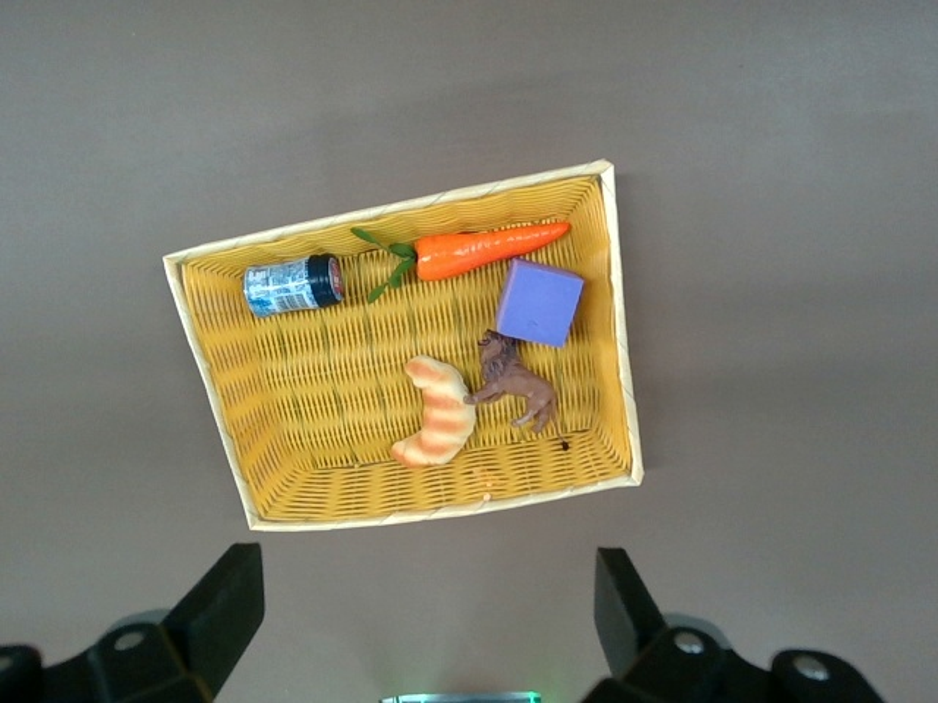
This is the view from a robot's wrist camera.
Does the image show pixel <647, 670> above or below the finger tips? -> below
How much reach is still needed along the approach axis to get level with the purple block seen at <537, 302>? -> 333 mm
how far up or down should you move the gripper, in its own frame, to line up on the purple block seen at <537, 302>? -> 66 mm up
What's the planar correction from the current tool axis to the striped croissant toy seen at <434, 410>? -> 22 mm to the left / 39 mm down
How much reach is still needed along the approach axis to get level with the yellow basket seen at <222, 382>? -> 375 mm
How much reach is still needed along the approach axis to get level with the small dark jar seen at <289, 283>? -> 351 mm
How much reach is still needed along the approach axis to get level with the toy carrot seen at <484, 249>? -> 357 mm
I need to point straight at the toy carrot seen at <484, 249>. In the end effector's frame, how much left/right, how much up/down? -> 25 mm to the right / 112 mm up
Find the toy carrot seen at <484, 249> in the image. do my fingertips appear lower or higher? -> lower
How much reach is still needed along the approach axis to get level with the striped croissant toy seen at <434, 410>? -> 382 mm
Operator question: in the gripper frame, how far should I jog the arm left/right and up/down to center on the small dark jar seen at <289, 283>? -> 148 mm to the left / 82 mm up
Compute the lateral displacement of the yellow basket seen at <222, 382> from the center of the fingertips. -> 223 mm to the left
